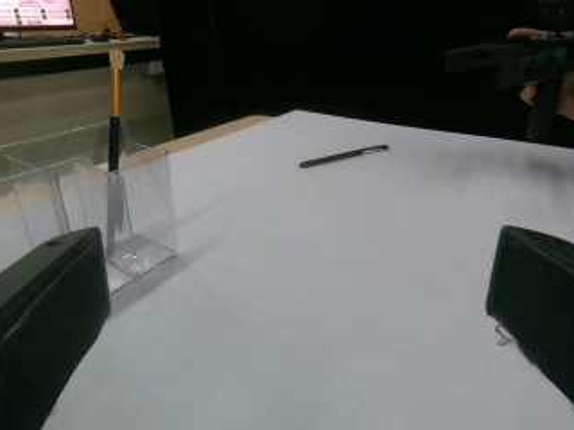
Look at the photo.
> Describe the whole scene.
A white tabletop is seen between two dark gripper fingers, with a clear divided holder on the left containing an upright yellow-and-dark brush-like tool. A slim dark pen-like object lies farther back on the table. Behind it are a dark backdrop, part of a lit screen at the upper left, and a hand near some black equipment at the upper right.
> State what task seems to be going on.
It looks like the gripper may be sorting pen-like items into the clear holder, though the photo alone doesn't confirm it.
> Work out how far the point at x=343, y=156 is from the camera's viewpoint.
52.5cm.
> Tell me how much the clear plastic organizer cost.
The photo can't show what the clear plastic organizer cost, so I can't tell.
